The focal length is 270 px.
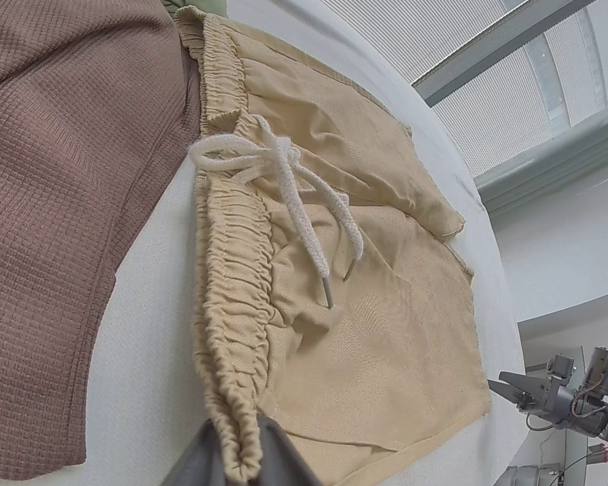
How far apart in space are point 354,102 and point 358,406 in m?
0.32

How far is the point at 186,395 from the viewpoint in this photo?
97 millimetres

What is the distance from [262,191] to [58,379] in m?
0.12

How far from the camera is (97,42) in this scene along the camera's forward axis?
10.1 cm

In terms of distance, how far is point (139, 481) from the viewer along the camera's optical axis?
68 mm

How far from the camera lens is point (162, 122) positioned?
0.445 feet

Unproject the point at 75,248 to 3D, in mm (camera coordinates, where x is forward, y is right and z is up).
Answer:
(76, -80, 0)

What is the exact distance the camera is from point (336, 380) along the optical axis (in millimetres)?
155

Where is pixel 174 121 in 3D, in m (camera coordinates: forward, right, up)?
(0.148, -0.074, 0.077)

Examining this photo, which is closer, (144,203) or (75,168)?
(75,168)

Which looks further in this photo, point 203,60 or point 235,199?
point 203,60

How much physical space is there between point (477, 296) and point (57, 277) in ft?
1.95

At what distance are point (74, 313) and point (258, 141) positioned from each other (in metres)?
0.12

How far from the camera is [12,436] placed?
0.04m

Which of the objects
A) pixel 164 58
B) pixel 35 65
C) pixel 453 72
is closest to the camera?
pixel 35 65

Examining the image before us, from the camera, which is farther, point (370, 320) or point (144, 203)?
point (370, 320)

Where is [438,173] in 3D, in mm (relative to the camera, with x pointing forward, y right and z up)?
(608, 305, 157)

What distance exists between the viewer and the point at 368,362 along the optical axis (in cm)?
18.3

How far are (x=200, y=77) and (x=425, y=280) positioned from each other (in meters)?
0.30

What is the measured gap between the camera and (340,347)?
0.17m

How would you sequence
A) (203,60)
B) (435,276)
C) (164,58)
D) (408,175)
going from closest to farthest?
(164,58), (203,60), (408,175), (435,276)

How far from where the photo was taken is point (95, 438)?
65 millimetres

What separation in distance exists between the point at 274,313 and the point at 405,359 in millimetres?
167
